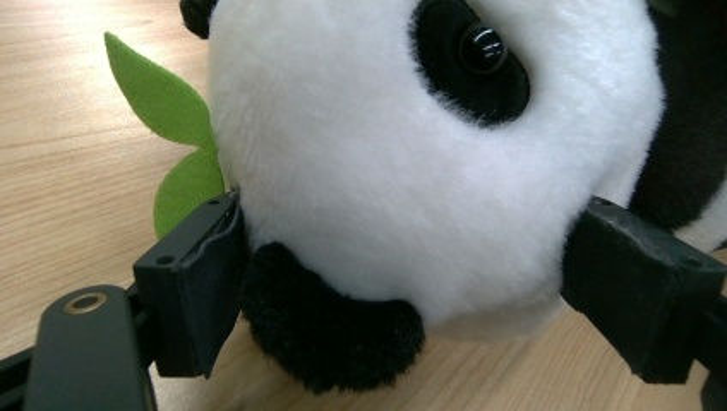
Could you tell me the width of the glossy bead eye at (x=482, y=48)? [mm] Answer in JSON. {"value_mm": 10}
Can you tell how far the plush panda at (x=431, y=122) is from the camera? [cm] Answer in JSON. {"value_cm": 7.5}
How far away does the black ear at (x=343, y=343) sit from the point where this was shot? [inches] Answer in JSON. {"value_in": 3.1}
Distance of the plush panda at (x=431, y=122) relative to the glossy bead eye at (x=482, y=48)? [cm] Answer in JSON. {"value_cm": 2.0}
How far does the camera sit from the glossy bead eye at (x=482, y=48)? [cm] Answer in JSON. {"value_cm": 7.7}
